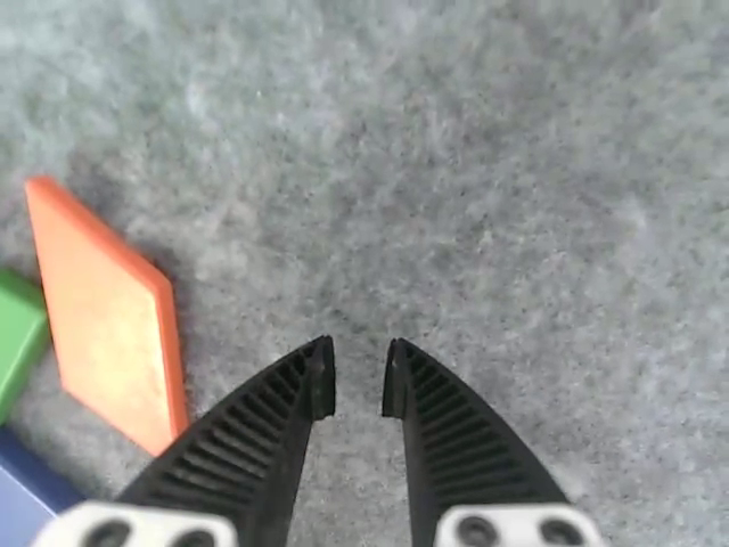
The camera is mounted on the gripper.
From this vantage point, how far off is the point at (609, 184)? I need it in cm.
11.9 cm.
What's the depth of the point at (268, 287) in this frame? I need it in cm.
12.3 cm.
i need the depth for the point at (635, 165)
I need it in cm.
11.9 cm.
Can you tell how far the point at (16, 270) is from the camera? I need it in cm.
12.1 cm.
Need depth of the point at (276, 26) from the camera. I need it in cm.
10.9 cm.
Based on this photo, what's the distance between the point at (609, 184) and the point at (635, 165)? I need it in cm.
0.7 cm.
